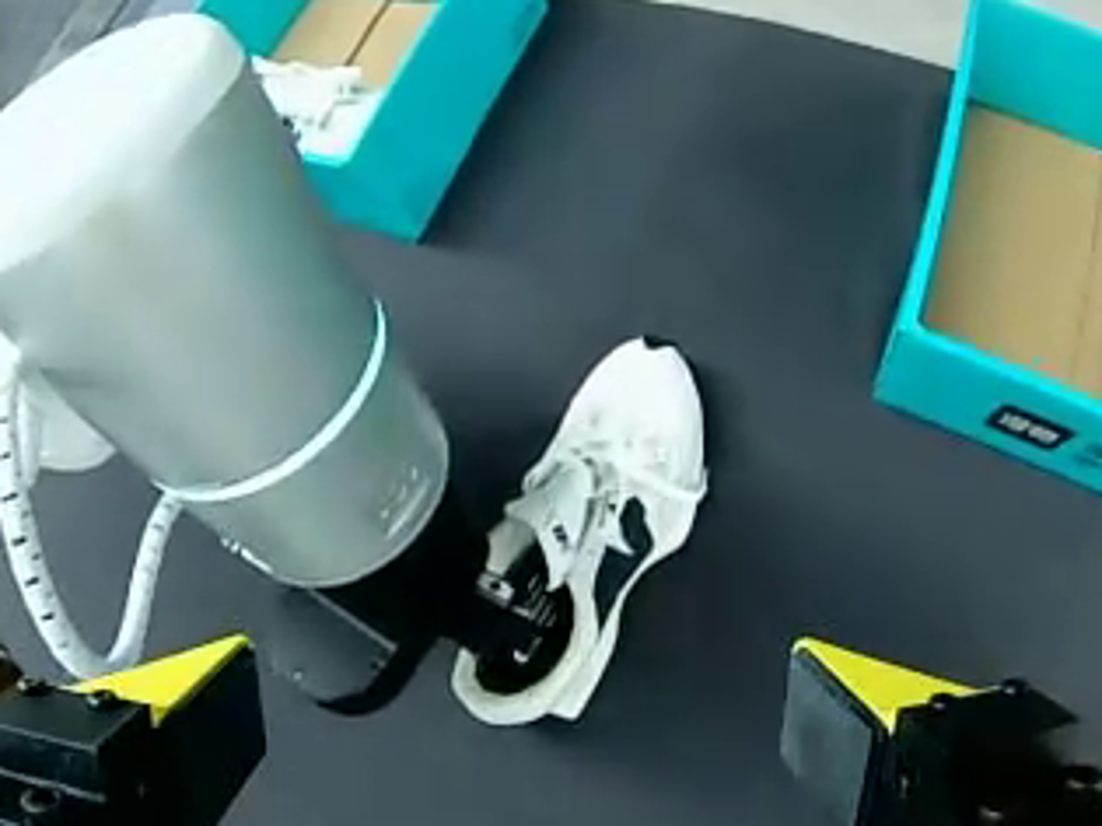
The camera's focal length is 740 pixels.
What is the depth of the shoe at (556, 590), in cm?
50.6
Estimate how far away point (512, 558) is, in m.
0.470
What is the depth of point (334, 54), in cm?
79.4
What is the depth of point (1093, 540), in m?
0.417
